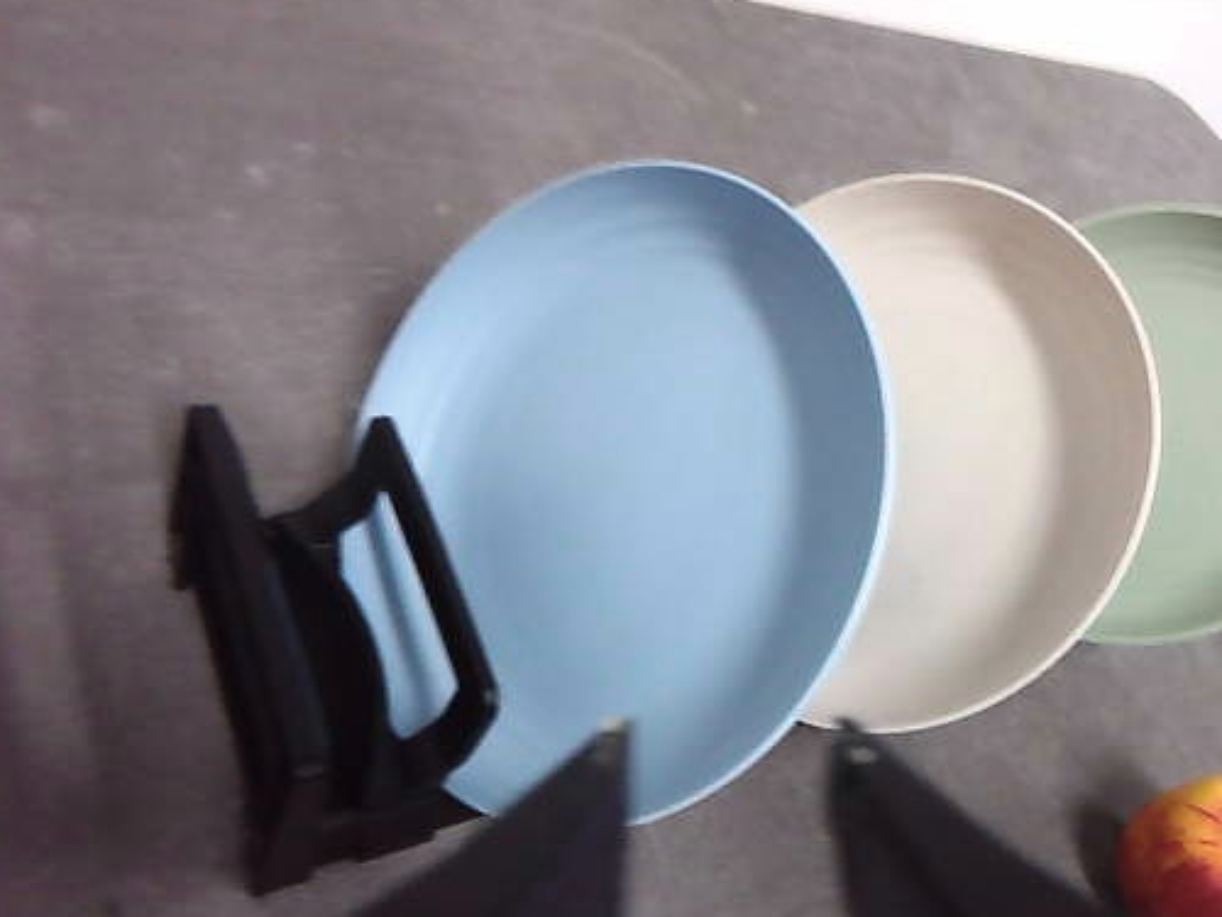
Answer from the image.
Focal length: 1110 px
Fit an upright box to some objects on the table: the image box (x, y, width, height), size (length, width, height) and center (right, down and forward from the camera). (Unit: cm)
- black dish rack: [171, 406, 328, 487]; [11.9, 6.0, 7.6]; [-8.5, 5.5, 34.3] cm

